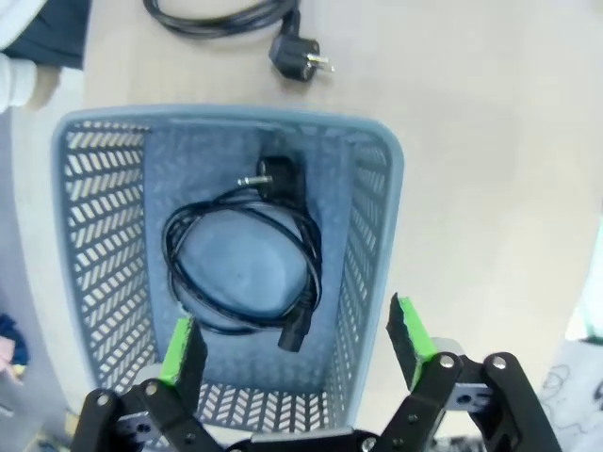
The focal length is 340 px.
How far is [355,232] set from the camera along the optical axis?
27.4cm

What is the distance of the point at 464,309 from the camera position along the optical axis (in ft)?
1.11

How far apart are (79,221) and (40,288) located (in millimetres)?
1778

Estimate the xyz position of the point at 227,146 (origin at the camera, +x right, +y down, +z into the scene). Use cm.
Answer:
(-6.9, -7.7, 30.0)

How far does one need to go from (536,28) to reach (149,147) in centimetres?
41.2

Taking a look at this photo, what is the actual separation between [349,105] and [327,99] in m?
0.02

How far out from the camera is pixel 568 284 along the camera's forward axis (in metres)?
0.33

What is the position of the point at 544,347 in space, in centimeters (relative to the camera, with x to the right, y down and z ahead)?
(31.5, 15.3, 35.1)

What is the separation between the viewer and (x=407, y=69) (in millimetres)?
273

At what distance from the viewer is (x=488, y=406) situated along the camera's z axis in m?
0.09

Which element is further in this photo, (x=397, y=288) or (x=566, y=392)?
(x=566, y=392)

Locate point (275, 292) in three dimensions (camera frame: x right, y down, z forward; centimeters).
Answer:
(-2.8, 6.1, 34.0)

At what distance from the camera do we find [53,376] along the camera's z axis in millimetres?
1630

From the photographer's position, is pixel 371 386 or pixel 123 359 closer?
pixel 123 359

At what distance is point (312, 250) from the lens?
1.018ft

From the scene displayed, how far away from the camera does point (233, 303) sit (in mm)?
345

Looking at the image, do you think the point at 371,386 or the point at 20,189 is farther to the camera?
the point at 20,189

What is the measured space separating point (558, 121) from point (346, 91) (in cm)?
22.9

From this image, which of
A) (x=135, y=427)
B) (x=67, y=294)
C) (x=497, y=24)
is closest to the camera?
(x=135, y=427)

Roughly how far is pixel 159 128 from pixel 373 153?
8.00 inches

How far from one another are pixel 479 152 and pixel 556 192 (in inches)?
4.35

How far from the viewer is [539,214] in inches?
11.97

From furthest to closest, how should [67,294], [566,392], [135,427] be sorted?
[566,392], [67,294], [135,427]
